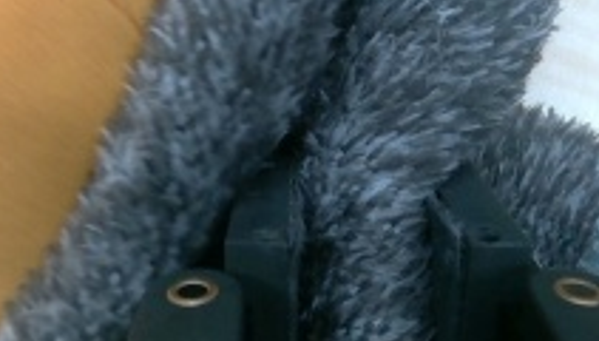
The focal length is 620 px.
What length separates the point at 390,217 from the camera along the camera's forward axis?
0.087m

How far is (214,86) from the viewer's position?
0.271 ft

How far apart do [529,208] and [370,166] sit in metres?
0.035

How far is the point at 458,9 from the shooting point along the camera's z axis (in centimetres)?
8.6

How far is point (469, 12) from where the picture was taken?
3.38 inches

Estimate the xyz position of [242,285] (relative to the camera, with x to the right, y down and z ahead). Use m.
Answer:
(-0.007, 0.014, 0.074)

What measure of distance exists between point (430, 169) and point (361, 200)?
0.036 ft

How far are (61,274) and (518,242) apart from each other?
0.060m

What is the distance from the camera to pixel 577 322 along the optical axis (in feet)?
0.214

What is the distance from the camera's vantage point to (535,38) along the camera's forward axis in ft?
0.297

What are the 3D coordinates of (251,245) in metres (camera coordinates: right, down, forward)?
(-0.006, 0.009, 0.074)

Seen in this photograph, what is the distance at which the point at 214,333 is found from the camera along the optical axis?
64 millimetres

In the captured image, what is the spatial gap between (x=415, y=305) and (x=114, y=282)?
0.042 meters

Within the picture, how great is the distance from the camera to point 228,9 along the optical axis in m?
0.081

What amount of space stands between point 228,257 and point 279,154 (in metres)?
0.024

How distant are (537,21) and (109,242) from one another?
69mm

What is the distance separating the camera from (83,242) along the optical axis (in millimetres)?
84

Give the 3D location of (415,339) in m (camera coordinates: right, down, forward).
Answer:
(0.016, 0.023, 0.086)
